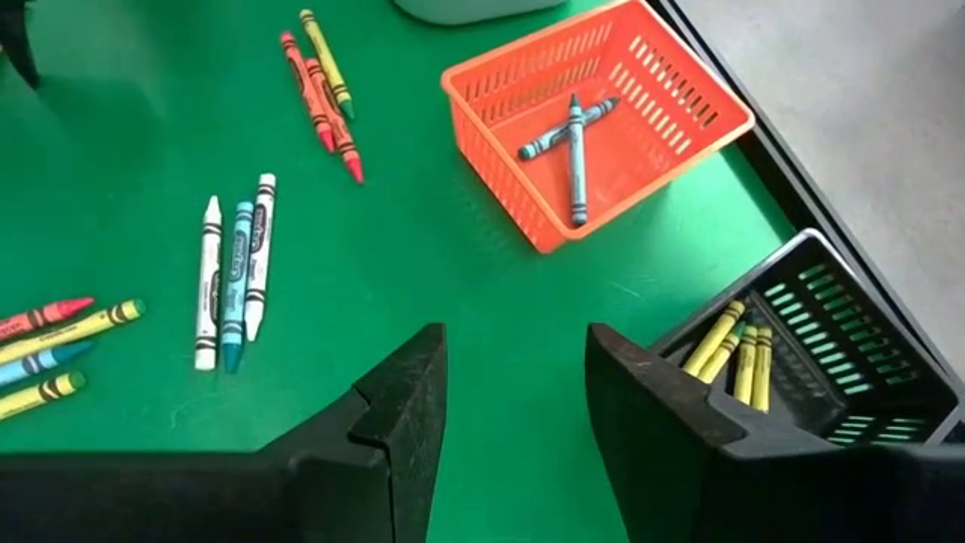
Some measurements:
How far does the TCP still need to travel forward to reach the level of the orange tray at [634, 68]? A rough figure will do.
roughly 26cm
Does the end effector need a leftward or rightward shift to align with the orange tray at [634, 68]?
right
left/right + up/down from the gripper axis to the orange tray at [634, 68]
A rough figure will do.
9cm right and 7cm up
